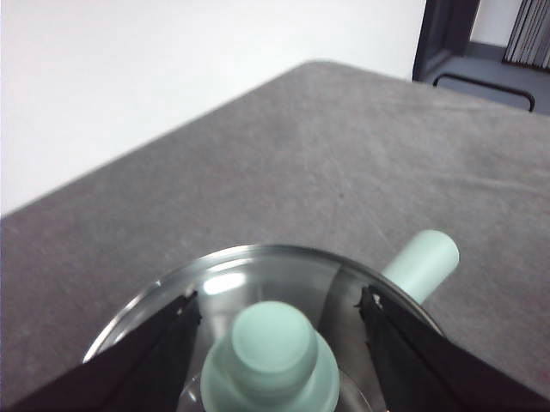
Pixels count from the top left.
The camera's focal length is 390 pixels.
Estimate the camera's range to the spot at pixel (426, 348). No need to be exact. About 8 centimeters from the camera.
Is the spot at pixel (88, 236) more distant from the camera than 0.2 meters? Yes.
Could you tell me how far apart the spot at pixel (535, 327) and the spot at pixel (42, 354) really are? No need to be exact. Close to 42 centimeters.
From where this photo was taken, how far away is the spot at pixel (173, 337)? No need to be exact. It's about 10 centimeters away.
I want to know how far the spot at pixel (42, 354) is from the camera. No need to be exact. Depth: 32 centimeters.
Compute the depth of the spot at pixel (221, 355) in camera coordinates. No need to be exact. Roughly 14 centimeters from the viewpoint.
